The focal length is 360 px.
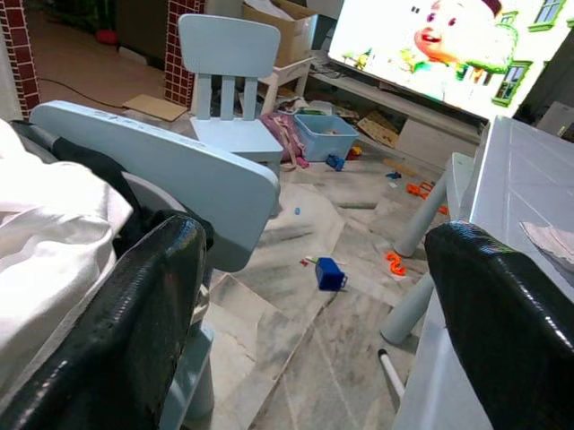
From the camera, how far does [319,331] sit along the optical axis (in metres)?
1.084

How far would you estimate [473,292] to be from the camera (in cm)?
7.9

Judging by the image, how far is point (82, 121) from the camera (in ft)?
1.587

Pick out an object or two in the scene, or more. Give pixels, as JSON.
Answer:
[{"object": "television", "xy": [430, 45]}]

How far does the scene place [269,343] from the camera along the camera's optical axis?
1.014 meters

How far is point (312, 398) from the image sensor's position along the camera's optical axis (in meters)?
0.928

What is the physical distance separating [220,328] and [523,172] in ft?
2.696

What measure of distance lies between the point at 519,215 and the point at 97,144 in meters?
0.506

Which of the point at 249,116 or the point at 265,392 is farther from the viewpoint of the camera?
the point at 249,116

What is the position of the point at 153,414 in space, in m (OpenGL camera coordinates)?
(-0.025, -0.038, -0.069)

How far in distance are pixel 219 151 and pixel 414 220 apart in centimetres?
103.4

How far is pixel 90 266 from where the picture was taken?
288 mm

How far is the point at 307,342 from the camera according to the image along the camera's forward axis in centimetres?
104.5

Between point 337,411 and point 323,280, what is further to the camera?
point 323,280

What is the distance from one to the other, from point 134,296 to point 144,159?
467 mm

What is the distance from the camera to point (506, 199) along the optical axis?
36.8cm

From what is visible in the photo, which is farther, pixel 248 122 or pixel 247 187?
pixel 248 122

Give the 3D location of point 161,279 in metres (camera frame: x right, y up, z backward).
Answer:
(-0.024, -0.013, -0.071)
